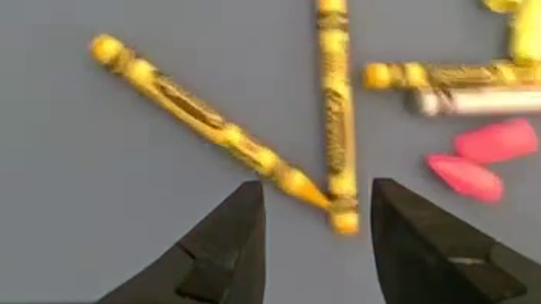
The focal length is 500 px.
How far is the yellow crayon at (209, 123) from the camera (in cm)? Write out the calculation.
True size ≈ 9.2 cm
Endpoints: (93, 40), (328, 208)
Apparent size = √((328 − 93)² + (208 − 40)²) = 289 px
Distance from the camera = focal length × true size ÷ apparent size = 500 × 9.2 ÷ 289 = 15.9 cm
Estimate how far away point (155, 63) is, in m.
0.16
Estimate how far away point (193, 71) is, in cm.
16.1
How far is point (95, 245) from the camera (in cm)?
15.8
